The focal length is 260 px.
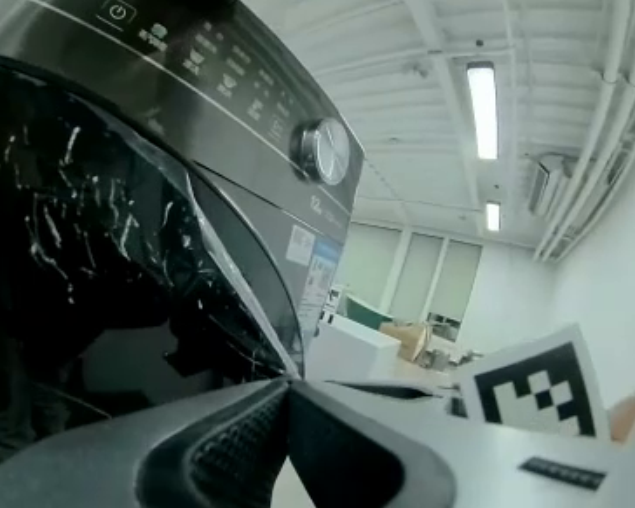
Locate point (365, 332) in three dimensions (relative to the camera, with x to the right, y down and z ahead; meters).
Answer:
(0.446, 0.716, 2.354)

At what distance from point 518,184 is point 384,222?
302.3 centimetres

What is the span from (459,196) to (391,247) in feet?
6.448

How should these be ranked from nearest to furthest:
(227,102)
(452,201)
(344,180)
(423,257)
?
(227,102), (344,180), (452,201), (423,257)

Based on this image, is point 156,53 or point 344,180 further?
point 344,180

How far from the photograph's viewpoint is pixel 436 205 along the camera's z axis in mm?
4512

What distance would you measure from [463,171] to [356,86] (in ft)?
6.116

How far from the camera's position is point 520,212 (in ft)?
11.778

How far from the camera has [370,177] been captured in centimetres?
443.5

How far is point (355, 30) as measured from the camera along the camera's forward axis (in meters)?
1.782

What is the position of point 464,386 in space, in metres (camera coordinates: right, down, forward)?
(0.075, 0.065, 0.116)

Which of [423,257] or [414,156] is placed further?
[423,257]

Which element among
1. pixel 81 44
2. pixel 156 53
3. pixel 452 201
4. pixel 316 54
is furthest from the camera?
pixel 452 201

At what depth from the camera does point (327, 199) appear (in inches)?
10.87

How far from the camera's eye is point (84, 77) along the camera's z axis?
88mm

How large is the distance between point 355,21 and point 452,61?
80.9 cm

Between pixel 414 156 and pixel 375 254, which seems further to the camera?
pixel 375 254

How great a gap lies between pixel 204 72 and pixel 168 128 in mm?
47

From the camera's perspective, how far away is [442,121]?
2.574 metres

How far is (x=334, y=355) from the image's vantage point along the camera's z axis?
2.118m

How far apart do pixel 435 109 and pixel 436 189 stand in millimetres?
1820

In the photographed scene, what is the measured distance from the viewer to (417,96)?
235.6 cm

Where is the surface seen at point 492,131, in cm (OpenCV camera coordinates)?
(148.9, -101.2, 192.4)
